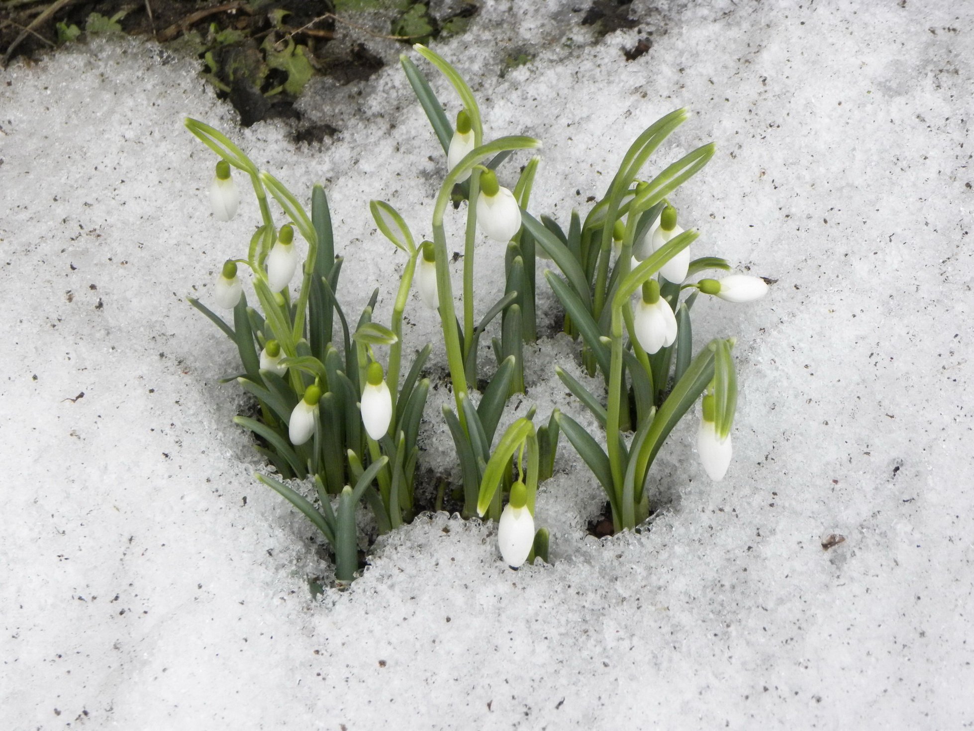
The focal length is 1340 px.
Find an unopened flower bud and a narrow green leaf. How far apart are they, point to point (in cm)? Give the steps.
Unopened flower bud: at (224, 193), depth ≈ 38.1 cm
Narrow green leaf: at (464, 462), depth ≈ 40.3 cm
Difference in the image plane ≈ 10.4 cm
Depth difference = 40.3 − 38.1 = 2.2 cm
Total distance = √(difference in the image plane² + depth difference²) = √(10.4² + 2.2²) = 10.6 cm
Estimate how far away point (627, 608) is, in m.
0.387
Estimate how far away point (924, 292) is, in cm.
44.1
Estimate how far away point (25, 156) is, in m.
0.501
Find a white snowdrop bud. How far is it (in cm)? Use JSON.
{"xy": [516, 527], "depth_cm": 34.7}
